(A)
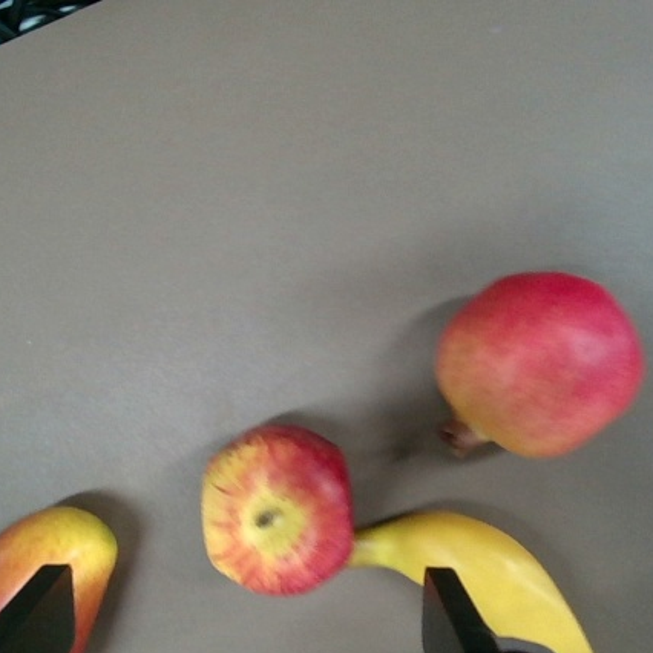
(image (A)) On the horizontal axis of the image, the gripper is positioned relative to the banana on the left.
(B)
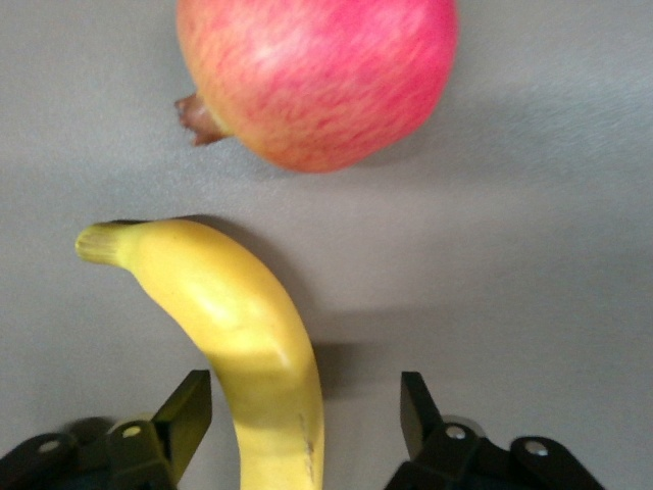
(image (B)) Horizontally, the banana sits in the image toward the left.
